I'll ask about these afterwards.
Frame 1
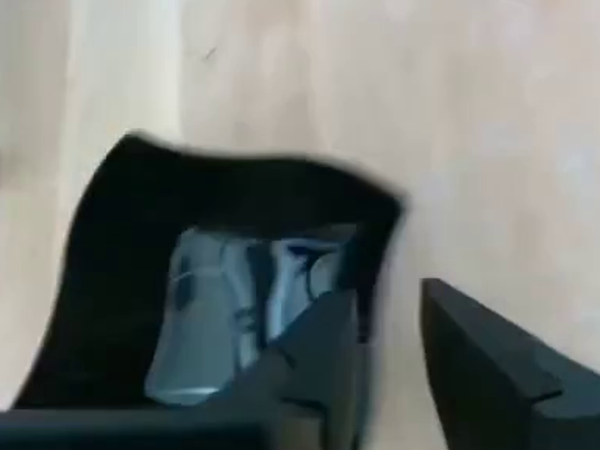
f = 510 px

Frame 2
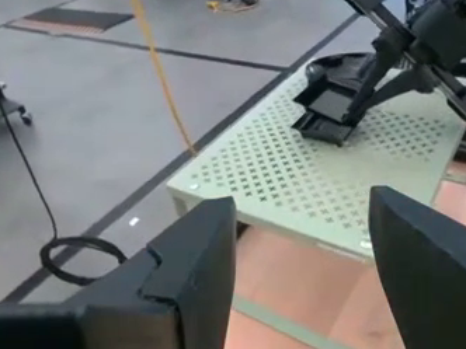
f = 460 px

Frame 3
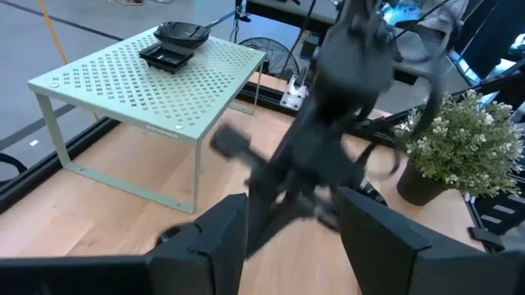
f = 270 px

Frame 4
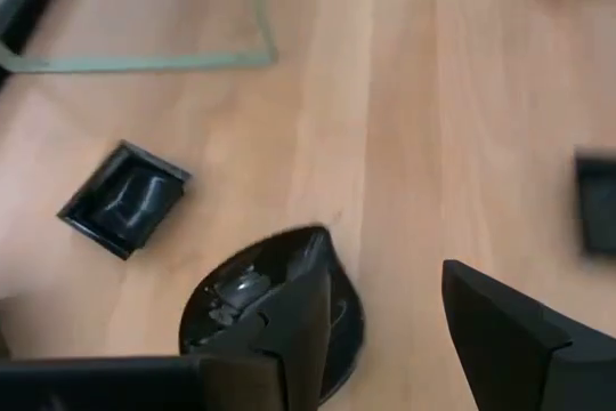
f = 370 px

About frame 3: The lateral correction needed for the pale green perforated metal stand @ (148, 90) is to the left.
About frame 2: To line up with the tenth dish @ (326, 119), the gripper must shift right.
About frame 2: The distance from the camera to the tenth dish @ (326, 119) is 49 centimetres.
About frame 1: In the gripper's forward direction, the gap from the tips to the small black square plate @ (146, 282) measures 5 centimetres.
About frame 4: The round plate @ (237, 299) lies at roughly 18 centimetres from the camera.
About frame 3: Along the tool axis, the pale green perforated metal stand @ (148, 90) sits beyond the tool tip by 27 centimetres.
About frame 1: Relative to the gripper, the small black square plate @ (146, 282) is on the left.
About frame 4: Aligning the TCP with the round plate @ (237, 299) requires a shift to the left.
